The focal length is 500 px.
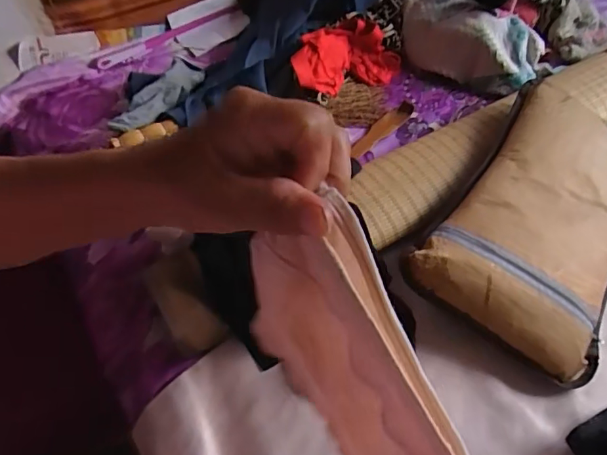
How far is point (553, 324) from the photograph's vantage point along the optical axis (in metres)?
0.549

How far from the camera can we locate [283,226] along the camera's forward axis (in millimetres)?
215

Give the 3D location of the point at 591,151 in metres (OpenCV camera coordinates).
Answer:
(0.417, -0.110, 0.697)

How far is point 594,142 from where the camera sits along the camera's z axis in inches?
27.80

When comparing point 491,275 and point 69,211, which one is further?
point 491,275

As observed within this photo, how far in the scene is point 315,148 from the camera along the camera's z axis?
0.210 m

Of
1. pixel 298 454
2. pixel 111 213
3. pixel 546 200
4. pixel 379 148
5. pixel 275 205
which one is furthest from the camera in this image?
pixel 379 148

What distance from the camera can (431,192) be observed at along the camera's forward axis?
690 millimetres

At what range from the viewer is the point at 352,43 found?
935 millimetres

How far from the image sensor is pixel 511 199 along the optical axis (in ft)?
2.043

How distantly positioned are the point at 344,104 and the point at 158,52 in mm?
392

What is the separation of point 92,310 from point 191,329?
0.680 ft

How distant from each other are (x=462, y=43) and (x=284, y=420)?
74.4cm

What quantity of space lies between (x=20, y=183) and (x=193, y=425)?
1.207 feet

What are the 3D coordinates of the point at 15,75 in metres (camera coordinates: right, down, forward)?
(-0.515, -0.272, 0.952)

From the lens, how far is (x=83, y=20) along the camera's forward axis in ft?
3.175

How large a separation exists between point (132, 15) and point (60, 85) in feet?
0.629

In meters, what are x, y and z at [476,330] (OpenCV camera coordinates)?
(0.203, 0.121, 0.565)

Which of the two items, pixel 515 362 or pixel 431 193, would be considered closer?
pixel 515 362

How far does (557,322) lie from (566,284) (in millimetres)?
53

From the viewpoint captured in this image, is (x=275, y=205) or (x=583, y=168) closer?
(x=275, y=205)

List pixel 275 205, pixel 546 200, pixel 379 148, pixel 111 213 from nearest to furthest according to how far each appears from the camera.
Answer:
pixel 275 205
pixel 111 213
pixel 546 200
pixel 379 148

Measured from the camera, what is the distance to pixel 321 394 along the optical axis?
267 mm
